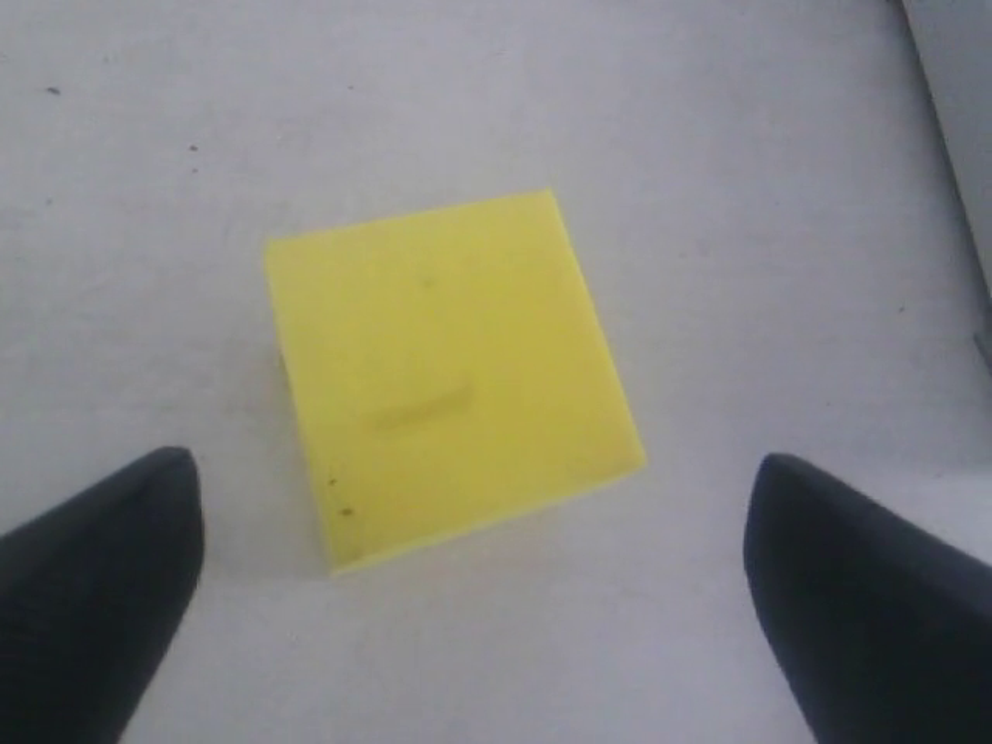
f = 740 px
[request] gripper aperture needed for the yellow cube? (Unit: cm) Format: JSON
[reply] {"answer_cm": 6.0}
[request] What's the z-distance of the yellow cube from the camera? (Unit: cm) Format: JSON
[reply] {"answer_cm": 14.0}
